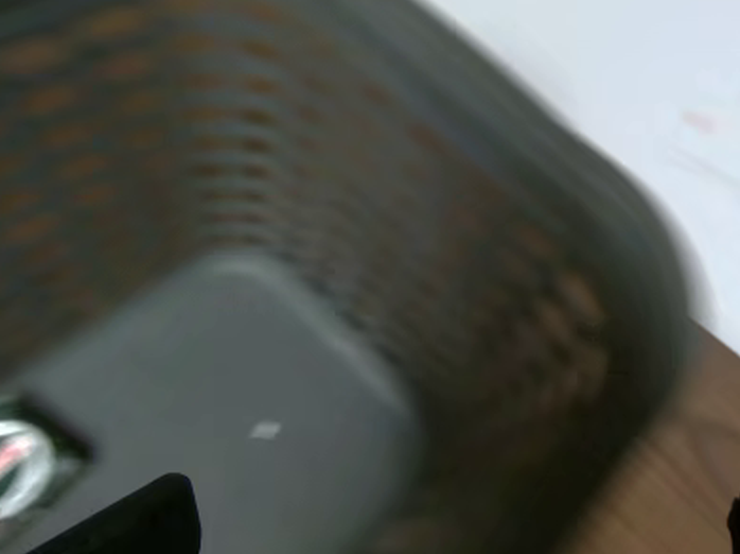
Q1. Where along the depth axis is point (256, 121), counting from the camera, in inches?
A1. Its depth is about 14.7 in.

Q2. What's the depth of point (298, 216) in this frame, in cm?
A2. It's roughly 42.1 cm from the lens.

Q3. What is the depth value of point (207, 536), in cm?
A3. Somewhere near 38.6 cm.

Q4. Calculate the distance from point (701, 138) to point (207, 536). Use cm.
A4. Best guess: 44.2 cm.

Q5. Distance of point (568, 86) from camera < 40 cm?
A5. no

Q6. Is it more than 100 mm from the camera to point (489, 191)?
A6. yes

